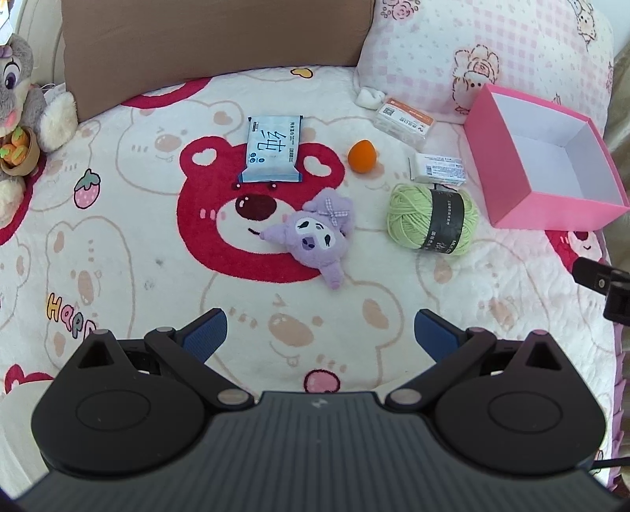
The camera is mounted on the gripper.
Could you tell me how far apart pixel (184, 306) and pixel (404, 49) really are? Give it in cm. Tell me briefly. Approximately 48.7 cm.
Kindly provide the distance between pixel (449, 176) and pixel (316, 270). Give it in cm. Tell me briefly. They're about 23.6 cm apart.
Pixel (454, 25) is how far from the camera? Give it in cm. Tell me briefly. About 34.3 cm from the camera.
